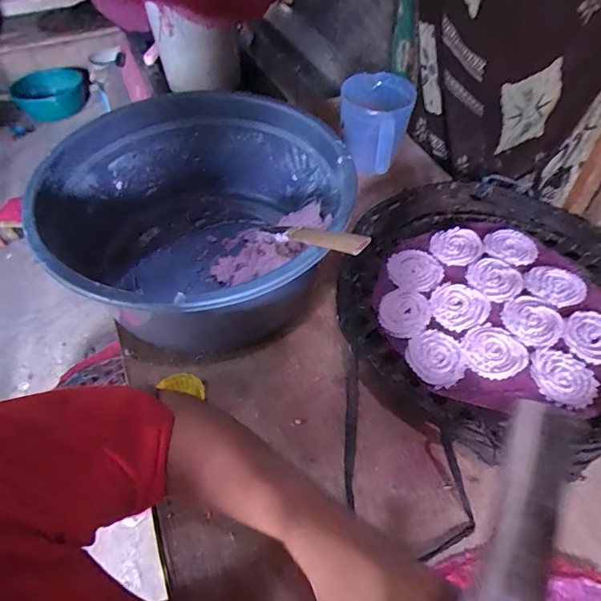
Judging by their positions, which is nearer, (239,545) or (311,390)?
(239,545)

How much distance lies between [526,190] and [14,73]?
260.9 cm

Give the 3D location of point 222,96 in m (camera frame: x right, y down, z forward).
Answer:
(-0.121, -0.317, 0.698)

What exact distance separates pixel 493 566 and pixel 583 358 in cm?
46.4

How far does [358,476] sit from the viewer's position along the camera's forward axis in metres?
0.508

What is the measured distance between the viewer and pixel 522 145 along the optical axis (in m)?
0.706

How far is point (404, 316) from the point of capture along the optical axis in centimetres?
60.9

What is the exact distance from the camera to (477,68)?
0.744 meters

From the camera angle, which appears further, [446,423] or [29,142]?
[29,142]

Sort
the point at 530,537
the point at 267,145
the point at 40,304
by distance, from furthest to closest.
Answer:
1. the point at 40,304
2. the point at 267,145
3. the point at 530,537

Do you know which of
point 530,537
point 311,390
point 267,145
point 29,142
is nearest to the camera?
point 530,537

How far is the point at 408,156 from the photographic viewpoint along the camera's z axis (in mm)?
937

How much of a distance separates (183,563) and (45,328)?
1600mm

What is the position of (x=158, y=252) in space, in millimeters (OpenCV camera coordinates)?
(-228, -77, 722)

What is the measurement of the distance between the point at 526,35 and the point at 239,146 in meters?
0.454

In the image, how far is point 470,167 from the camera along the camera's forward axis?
803 mm

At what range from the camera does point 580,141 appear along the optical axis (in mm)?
635

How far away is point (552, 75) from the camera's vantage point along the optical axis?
2.047ft

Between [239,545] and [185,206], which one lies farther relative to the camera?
[185,206]

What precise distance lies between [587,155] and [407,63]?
1.650 feet

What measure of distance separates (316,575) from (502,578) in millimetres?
98

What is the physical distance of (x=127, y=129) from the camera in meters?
0.660

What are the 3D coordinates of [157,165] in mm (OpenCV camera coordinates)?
(-234, -221, 735)
